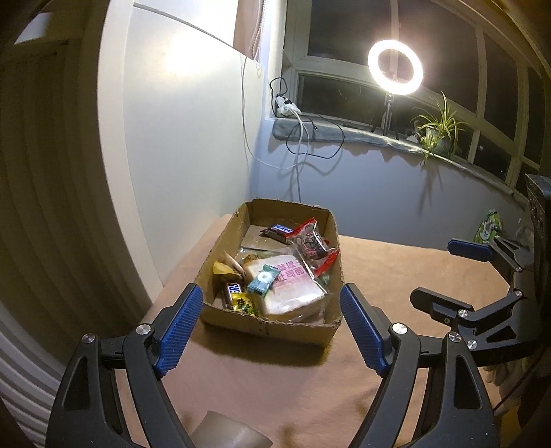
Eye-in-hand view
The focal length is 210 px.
Q1. Is the distance from the camera to the point at [167, 190] greater than the distance to the point at [113, 267]? Format: JSON
A1. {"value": true}

Q2. What's the depth to the point at [151, 148]? I need it in centimeters. Format: JSON
A2. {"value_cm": 22}

Q3. How far away does the point at [239, 236] sit from the point where this was shot? I need it in centimeters. Format: JSON
A3. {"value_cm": 38}

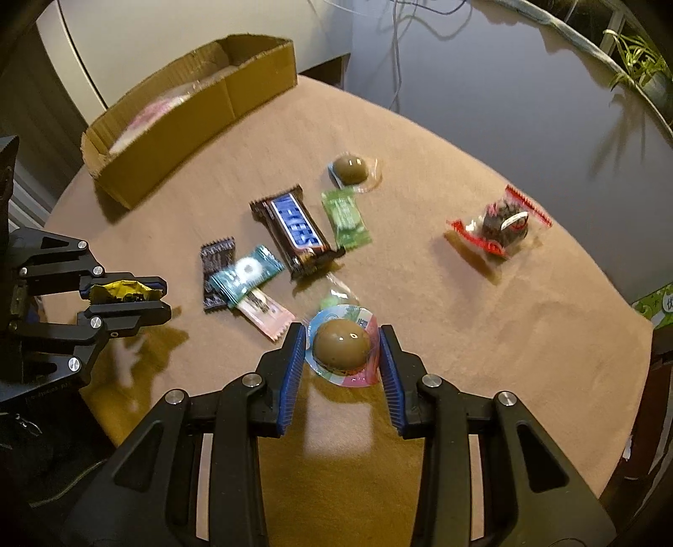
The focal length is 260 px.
Q4. Is the distance from the camera to the point at [436, 73] greater than the distance to the point at [415, 253]? Format: JSON
A4. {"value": true}

Q5. What's the depth to the point at [318, 302]? I need it in centimeters. Format: JSON
A5. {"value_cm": 17}

Q6. How far away does the point at [164, 434] sit from the point where this was shot? I need it in centimeters. Format: JSON
A6. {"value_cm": 5}

